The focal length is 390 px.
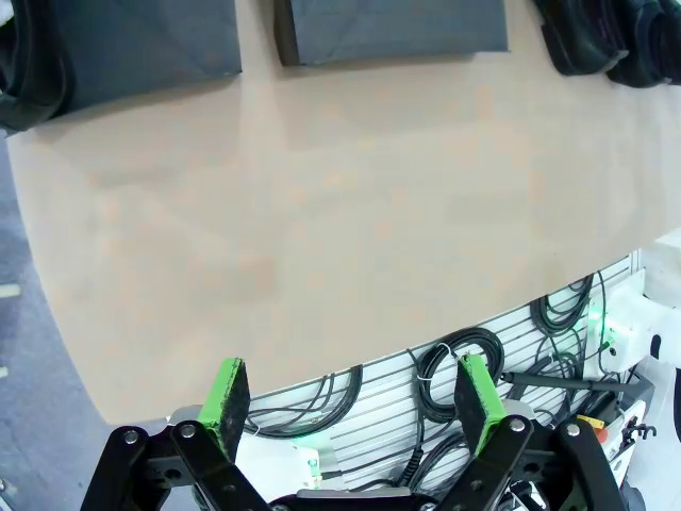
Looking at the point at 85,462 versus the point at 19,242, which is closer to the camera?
the point at 19,242

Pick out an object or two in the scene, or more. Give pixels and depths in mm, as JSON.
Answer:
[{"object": "tabletop", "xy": [319, 213], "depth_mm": 370}]

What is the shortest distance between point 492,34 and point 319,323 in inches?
13.44

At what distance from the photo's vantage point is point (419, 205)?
39.5 centimetres

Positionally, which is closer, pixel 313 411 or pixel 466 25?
pixel 466 25

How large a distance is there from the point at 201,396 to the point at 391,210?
0.923 ft

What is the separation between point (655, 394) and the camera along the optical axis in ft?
2.75

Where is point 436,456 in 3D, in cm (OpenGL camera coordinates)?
(17.7, -36.0, -62.3)

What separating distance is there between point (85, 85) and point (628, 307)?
0.96 m

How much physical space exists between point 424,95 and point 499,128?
0.10 meters

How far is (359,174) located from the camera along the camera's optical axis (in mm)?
372

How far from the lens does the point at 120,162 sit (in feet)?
1.02

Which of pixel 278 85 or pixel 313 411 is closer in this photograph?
pixel 278 85

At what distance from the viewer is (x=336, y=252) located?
38.3 centimetres

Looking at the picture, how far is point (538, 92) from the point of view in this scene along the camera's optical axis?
406 millimetres

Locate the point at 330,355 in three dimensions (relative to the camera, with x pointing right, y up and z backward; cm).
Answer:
(-1.0, -10.4, -40.5)

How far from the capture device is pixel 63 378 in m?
1.13

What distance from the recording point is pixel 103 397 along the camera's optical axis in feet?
1.14
